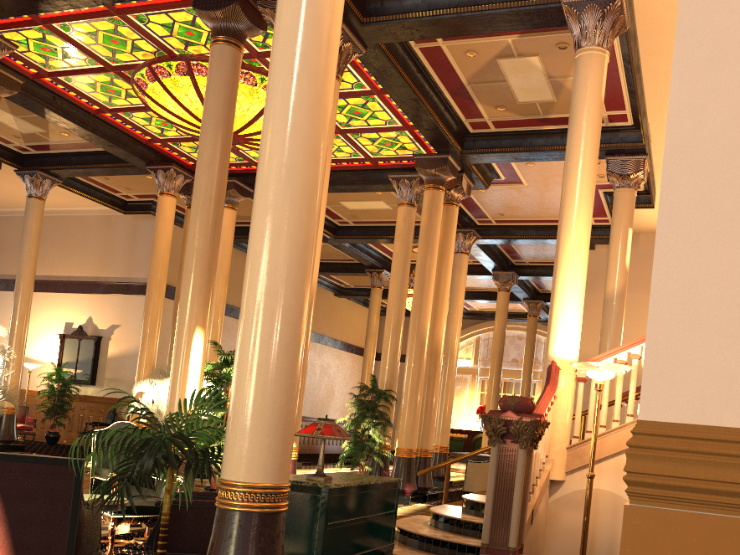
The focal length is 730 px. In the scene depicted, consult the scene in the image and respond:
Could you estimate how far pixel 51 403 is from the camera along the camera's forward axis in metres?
20.0

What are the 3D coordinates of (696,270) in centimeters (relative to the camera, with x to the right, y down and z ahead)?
(77, -2, 169)

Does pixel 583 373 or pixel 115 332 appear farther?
pixel 115 332

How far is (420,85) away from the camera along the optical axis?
10.8 metres

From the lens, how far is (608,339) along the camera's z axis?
11227mm

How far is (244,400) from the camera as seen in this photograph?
12.1ft

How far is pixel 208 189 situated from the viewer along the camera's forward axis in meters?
8.55

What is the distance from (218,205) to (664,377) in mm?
7392

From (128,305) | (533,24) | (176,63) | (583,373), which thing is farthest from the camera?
(128,305)

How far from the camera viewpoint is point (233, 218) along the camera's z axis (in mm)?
15553

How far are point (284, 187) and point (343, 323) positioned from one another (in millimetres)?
24620

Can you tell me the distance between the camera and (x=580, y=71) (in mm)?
7913

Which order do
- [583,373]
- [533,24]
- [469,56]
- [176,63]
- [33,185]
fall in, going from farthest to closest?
[33,185], [176,63], [469,56], [533,24], [583,373]

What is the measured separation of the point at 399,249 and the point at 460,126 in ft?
8.38

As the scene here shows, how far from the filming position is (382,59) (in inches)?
390

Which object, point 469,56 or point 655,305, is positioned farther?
point 469,56

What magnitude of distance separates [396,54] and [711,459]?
29.8 feet

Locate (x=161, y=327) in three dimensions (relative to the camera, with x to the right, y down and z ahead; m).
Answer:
(-5.27, 1.33, 19.30)

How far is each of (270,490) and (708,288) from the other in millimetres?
2562

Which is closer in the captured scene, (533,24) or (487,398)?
(533,24)

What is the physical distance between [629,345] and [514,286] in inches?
605

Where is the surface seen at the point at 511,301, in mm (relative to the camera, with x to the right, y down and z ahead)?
(4851, 810, 24862)

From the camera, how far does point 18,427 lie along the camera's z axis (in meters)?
18.3
